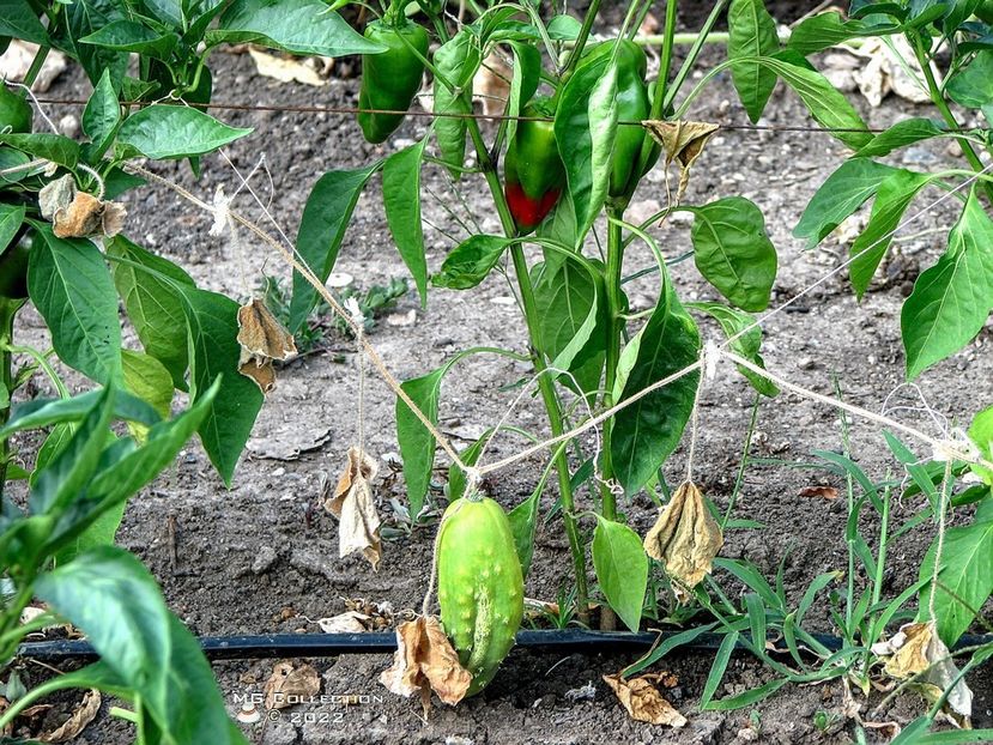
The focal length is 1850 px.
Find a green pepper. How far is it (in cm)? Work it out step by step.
Position in the image: (627, 113)
Endpoints: (624, 40), (629, 198)
Span in pixels = sqrt((629 - 624)^2 + (198 - 40)^2) = 158 px
Physical span: about 9.7 cm
Depth = focal length * physical span / span in pixels = 1850 * 9.7 / 158 = 113.6 cm
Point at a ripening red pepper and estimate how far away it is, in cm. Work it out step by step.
Position in the image: (533, 168)
Endpoints: (528, 231), (540, 97)
Span in pixels = sqrt((540 - 528)^2 + (231 - 97)^2) = 135 px
Physical span: about 8.6 cm
Depth = focal length * physical span / span in pixels = 1850 * 8.6 / 135 = 117.9 cm
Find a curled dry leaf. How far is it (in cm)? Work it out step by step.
Position in the image: (685, 538)
Endpoints: (683, 601), (686, 482)
Span in pixels = sqrt((686 - 683)^2 + (601 - 482)^2) = 119 px
Physical span: about 7.4 cm
Depth = focal length * physical span / span in pixels = 1850 * 7.4 / 119 = 115.0 cm
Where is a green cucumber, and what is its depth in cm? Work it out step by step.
Position in the image: (478, 586)
Endpoints: (473, 500), (483, 686)
Span in pixels = sqrt((483 - 473)^2 + (686 - 500)^2) = 186 px
Physical span: about 11.6 cm
Depth = focal length * physical span / span in pixels = 1850 * 11.6 / 186 = 115.4 cm
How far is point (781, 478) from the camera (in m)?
1.52
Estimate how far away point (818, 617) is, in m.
1.33
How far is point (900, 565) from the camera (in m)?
1.38
